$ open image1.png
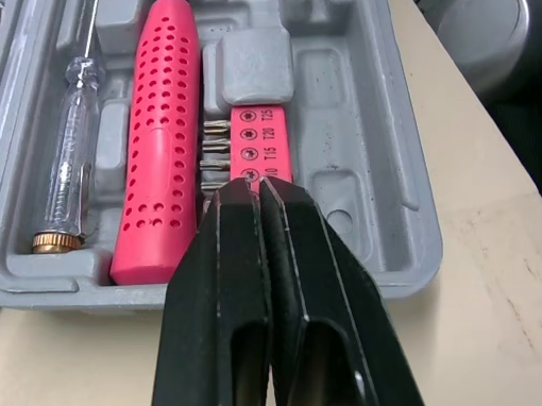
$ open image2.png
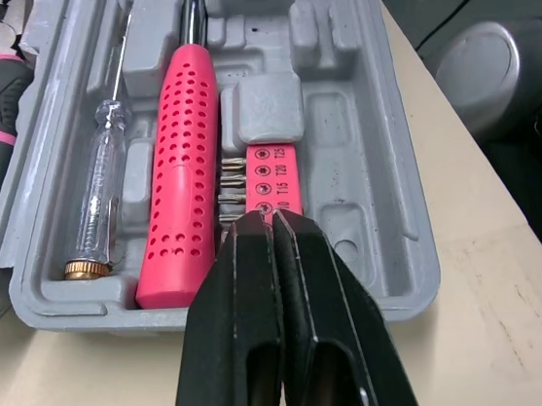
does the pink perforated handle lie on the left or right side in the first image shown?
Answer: Left
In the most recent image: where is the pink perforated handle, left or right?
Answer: Left
